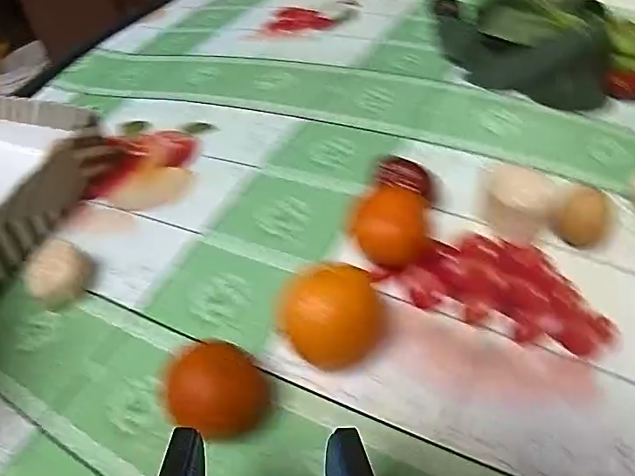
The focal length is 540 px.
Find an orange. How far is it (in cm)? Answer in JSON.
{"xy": [331, 317], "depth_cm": 16.0}
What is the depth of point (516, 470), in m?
0.141
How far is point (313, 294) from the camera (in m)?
0.163
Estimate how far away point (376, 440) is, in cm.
15.9
